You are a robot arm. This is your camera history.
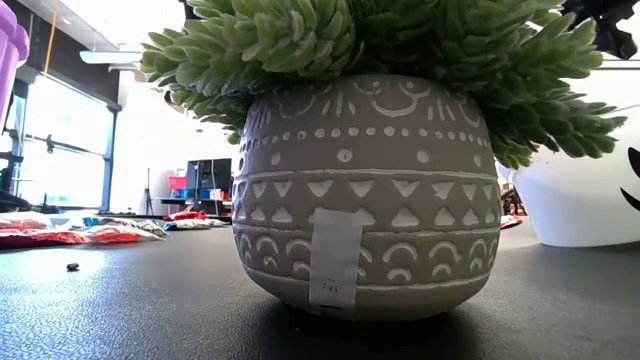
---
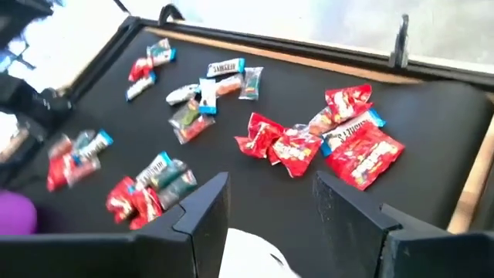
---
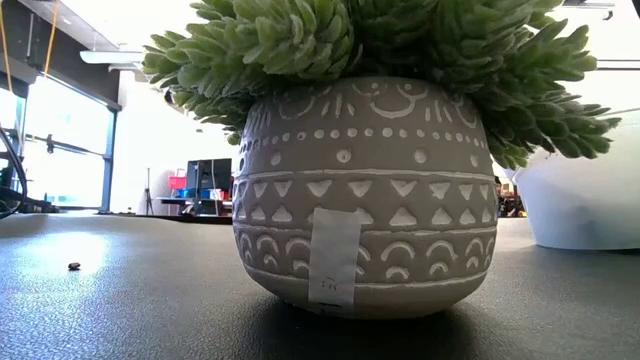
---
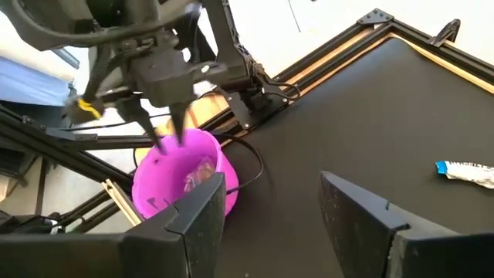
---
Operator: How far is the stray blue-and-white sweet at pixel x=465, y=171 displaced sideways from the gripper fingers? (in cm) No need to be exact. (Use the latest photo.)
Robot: Right: 32 cm
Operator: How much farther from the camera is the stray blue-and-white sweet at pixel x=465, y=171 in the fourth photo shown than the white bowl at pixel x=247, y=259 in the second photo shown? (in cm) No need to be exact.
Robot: 11 cm
